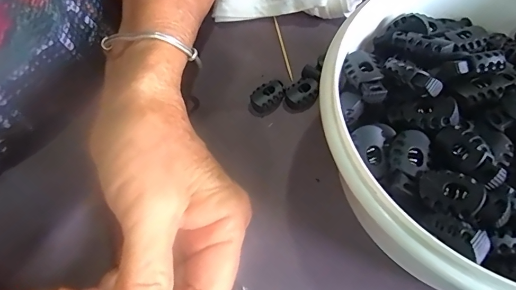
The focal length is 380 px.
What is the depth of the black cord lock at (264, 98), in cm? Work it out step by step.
Opposite edges: (266, 82), (266, 115)
Physical span ≈ 2.1 cm
Span in the image = 115 - 82 = 33 px
Depth = focal length * physical span / span in the image = 380 * 2.1 / 33 = 24.2 cm
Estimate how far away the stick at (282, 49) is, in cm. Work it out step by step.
Opposite edges: (274, 17), (292, 81)
Physical span ≈ 4.8 cm
Span in the image = sqrt((292 - 274)^2 + (81 - 17)^2) = 66 px
Depth = focal length * physical span / span in the image = 380 * 4.8 / 66 = 27.6 cm
